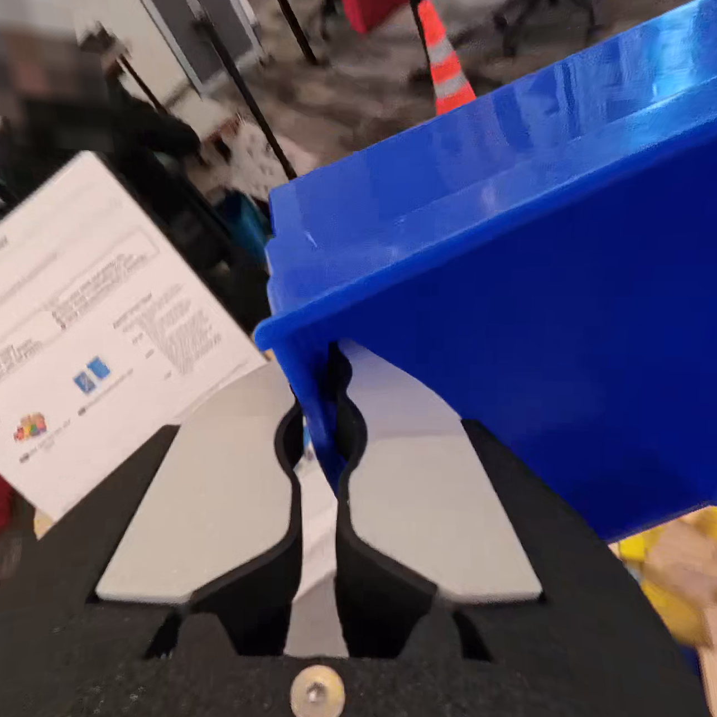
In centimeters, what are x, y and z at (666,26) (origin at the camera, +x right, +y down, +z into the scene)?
(11.0, -12.0, 18.1)

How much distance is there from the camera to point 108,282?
42.1 cm

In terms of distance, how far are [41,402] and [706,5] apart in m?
0.528

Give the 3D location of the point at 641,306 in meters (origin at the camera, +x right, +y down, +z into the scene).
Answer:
(0.133, -0.023, 0.227)

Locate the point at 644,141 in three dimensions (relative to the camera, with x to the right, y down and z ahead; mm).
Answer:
(57, -44, 100)

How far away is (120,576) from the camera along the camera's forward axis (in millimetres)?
61

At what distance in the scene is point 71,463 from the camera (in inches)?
16.97

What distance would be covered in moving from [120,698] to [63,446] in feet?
1.556

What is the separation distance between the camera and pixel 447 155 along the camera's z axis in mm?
184

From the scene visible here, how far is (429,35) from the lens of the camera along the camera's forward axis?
1619 mm

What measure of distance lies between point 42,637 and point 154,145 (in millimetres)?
1789

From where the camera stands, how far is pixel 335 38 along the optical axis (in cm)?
412.0

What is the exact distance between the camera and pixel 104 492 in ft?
0.242

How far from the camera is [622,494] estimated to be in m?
0.261

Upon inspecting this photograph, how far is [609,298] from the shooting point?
8.82 inches
